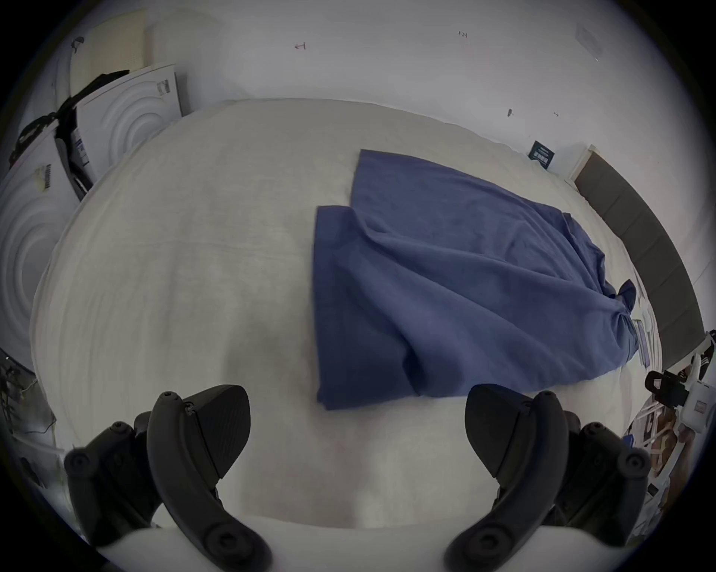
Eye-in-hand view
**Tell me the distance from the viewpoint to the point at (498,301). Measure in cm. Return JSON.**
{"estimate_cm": 17.6}

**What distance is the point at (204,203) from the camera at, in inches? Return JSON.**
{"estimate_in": 7.0}

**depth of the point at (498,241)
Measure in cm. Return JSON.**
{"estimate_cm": 21.7}

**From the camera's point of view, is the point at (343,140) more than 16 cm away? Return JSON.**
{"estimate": true}

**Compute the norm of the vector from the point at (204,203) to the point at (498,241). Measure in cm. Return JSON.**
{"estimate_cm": 33.9}

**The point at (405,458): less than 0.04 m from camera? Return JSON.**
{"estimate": false}

